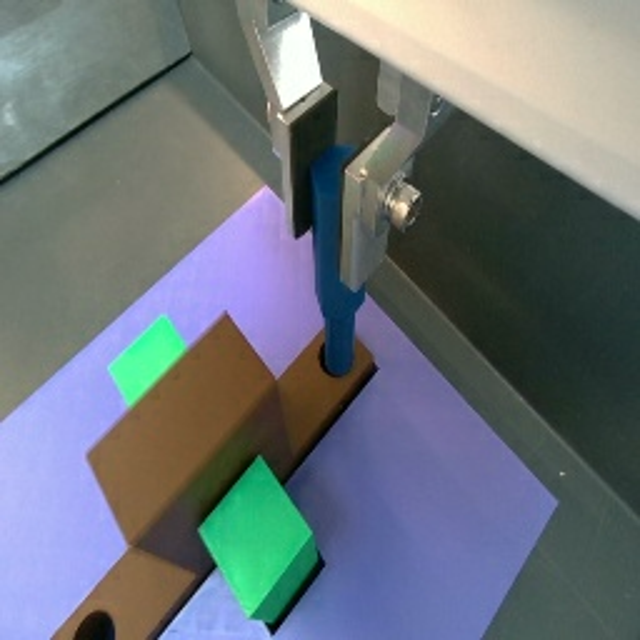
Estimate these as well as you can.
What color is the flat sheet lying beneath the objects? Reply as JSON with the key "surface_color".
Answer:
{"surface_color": "purple"}
Tell me the distance from the camera to the board at <186, 463>. Give it in centimeters.
Answer:
13 centimetres
What's the difference between how far point <163, 168> is and how far point <198, 413> is from the camera, in centimeters?
Answer:
24 centimetres
Check whether the distance from the camera to the spot at <338, 306> exceeds 8.6 centimetres. True or false?
Answer:
True
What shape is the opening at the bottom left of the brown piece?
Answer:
Round
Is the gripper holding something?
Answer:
Yes, the gripper is holding a blue object between its fingers.
In terms of distance from the camera, does point <551, 593> exceed point <56, 601>? True or false?
Answer:
True
